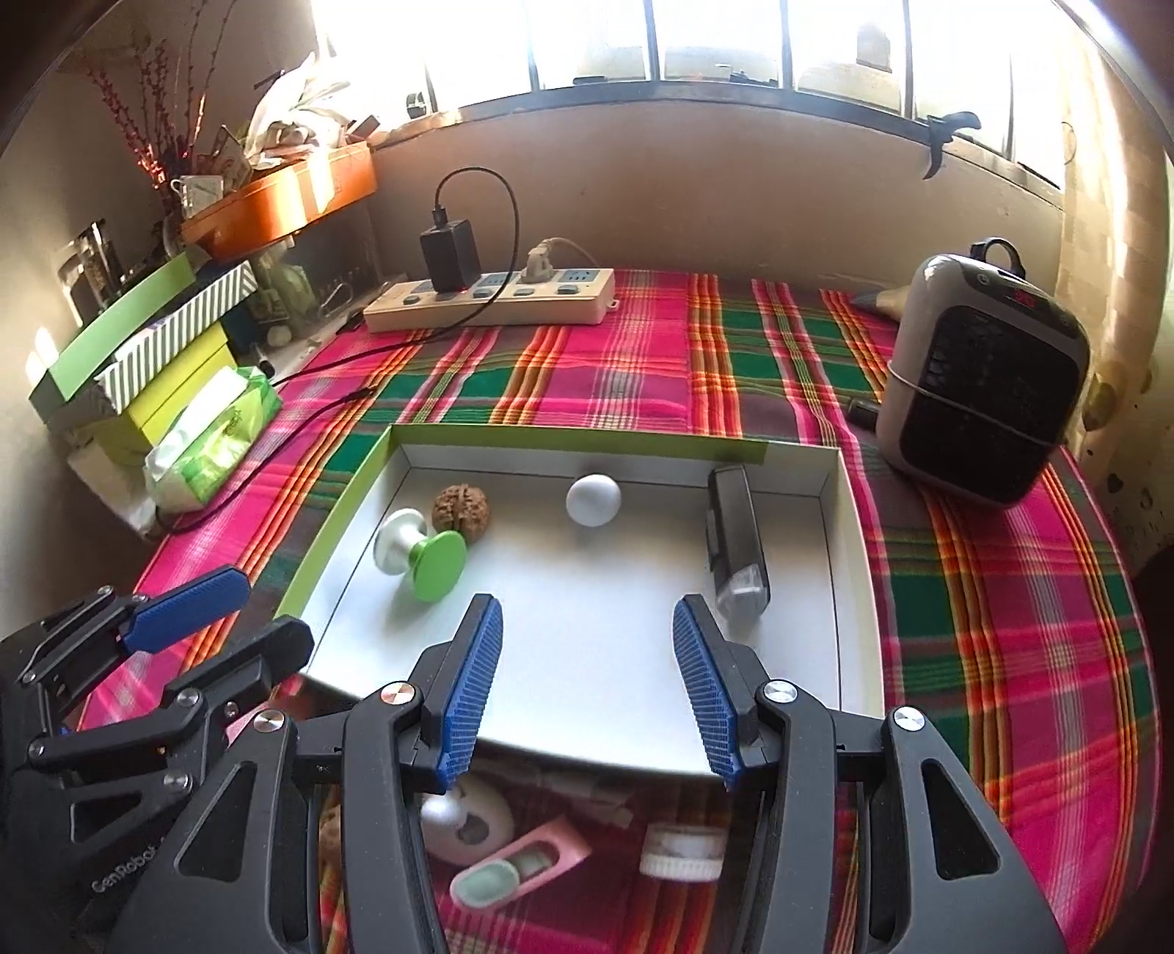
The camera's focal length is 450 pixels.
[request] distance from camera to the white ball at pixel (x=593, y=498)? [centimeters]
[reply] 20.4 centimeters
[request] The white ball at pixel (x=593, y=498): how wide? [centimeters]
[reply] 2.5 centimeters
